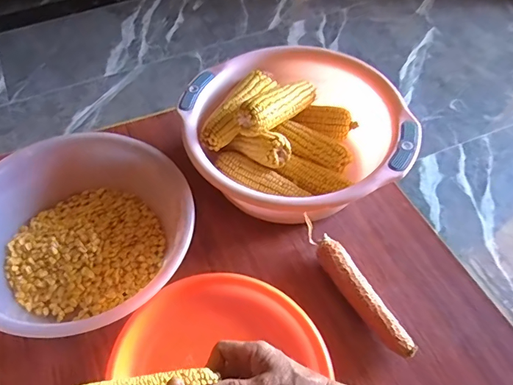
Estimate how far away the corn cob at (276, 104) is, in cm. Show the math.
Edges: (237, 123), (316, 91)
Actual size: about 11.5 cm
Apparent size = sqrt((316 - 237)^2 + (123 - 91)^2) = 85 px
Focal length: about 410 px
Depth = focal length * actual size / apparent size = 410 * 11.5 / 85 = 55.5 cm
